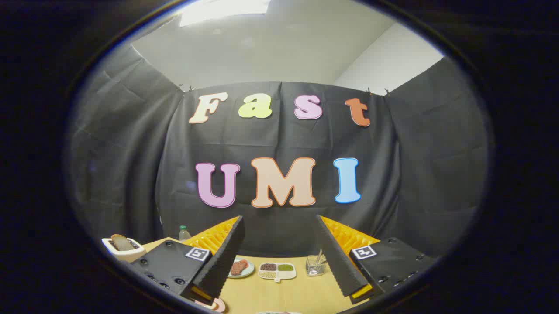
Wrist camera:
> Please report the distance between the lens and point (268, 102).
about 824mm
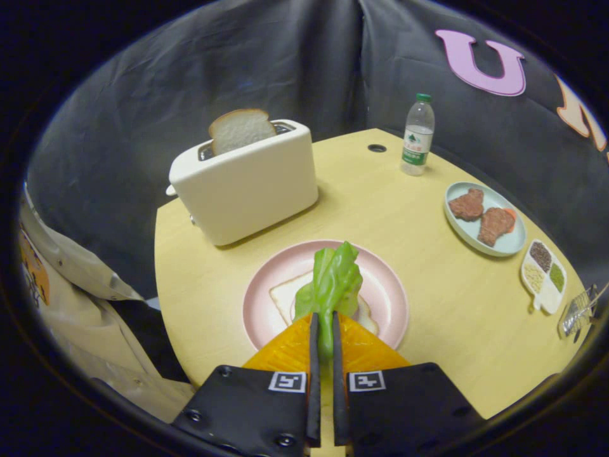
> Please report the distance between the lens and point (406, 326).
about 196mm
